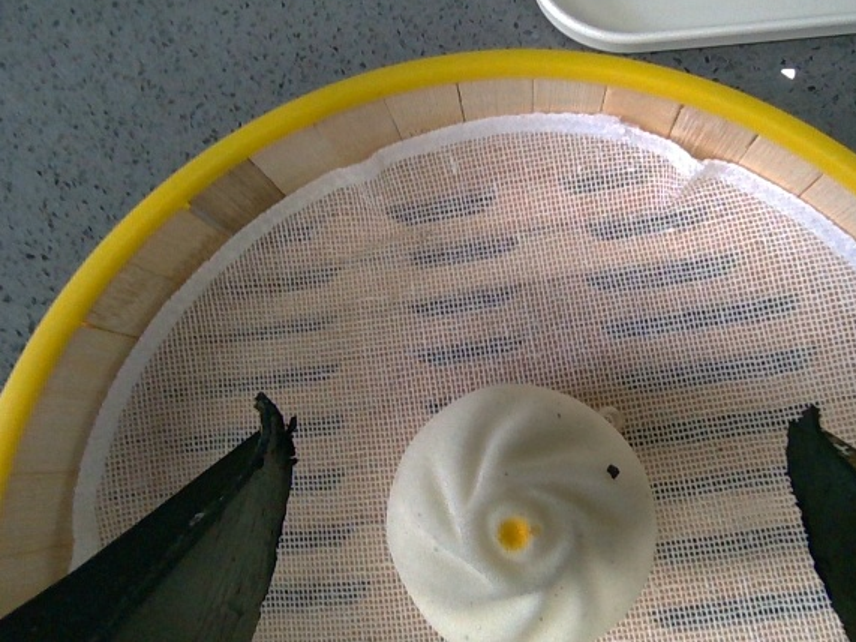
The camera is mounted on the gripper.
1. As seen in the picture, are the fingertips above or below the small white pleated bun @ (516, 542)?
above
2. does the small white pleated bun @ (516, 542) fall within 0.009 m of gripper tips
nope
